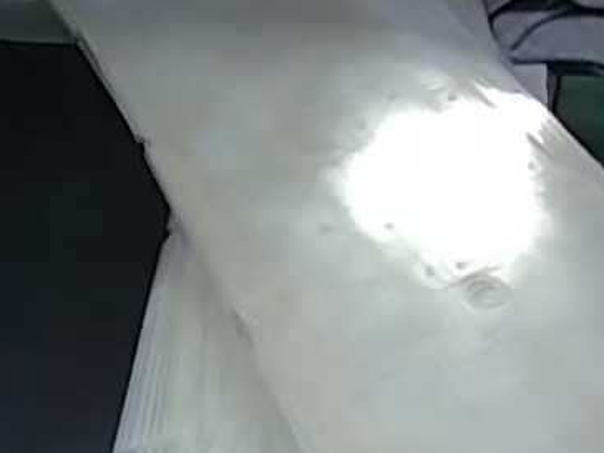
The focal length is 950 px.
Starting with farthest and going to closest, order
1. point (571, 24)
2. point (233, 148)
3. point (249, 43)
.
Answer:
point (571, 24), point (249, 43), point (233, 148)

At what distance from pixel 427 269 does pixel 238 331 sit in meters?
0.06

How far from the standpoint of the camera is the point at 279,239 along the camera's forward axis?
30.5 cm

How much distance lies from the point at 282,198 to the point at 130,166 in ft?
0.23

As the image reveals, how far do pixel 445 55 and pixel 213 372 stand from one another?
0.18 meters

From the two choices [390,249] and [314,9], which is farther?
[314,9]

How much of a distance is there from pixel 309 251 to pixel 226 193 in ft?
0.14

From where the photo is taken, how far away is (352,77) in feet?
1.22

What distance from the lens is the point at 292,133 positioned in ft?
1.15

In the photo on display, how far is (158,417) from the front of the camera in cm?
27.8

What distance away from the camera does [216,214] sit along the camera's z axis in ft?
1.05

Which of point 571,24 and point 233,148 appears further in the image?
point 571,24

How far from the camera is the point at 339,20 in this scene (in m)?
0.41

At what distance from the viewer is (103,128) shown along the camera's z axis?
379 mm

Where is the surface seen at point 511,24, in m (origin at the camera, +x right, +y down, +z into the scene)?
(0.094, -0.092, 0.431)

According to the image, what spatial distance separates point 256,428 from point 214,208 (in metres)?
0.09

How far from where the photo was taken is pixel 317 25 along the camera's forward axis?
0.40 metres

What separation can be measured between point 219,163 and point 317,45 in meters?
0.08

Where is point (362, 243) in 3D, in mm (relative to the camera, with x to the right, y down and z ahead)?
(19, 5, 302)

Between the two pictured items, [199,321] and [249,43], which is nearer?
[199,321]

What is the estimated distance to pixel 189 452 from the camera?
26.4 centimetres

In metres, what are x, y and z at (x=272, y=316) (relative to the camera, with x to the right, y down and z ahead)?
(-0.009, 0.026, 0.283)

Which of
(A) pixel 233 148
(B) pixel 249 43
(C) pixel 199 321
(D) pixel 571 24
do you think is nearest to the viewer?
(C) pixel 199 321
